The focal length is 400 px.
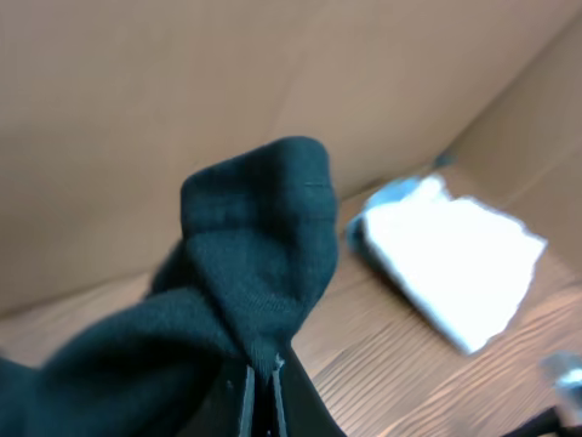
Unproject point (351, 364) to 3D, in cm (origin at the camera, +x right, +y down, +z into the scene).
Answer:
(9.2, 22.7, 61.6)

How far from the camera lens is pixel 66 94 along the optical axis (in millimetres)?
291

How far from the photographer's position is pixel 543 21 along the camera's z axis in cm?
69.3

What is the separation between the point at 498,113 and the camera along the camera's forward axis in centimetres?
92.8

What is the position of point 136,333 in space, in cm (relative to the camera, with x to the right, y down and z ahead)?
(-4.0, 3.0, 10.0)

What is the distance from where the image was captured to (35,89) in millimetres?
274

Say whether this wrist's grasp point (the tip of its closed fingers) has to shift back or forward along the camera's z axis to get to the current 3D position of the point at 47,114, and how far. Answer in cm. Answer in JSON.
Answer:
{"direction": "forward", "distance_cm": 20.1}

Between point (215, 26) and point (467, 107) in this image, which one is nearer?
point (215, 26)

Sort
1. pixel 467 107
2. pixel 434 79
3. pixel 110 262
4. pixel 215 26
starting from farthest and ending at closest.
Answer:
pixel 467 107 → pixel 434 79 → pixel 110 262 → pixel 215 26

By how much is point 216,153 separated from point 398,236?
0.370 metres

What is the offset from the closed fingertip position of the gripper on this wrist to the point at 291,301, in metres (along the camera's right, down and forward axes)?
(0.007, -0.013, 0.004)

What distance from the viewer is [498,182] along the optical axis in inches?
38.67

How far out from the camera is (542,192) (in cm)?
91.3

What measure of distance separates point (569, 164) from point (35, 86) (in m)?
0.962

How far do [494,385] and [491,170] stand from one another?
0.526 metres

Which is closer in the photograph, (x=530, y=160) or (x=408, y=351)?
(x=408, y=351)

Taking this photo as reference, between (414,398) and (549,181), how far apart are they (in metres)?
0.593

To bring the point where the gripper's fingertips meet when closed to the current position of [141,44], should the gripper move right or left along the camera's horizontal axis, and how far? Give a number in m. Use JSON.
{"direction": "left", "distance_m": 0.107}

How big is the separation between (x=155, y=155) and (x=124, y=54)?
0.133 meters

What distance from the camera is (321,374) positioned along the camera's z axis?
59.2 cm

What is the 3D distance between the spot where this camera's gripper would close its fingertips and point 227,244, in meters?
0.031

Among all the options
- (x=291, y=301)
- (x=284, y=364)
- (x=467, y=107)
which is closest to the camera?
(x=284, y=364)

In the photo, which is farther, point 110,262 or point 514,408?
point 514,408

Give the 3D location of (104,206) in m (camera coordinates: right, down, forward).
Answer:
(-0.211, -0.013, 0.432)

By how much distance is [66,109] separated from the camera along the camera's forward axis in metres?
0.302

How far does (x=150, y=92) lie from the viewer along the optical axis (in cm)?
33.5

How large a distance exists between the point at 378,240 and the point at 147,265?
1.267 feet
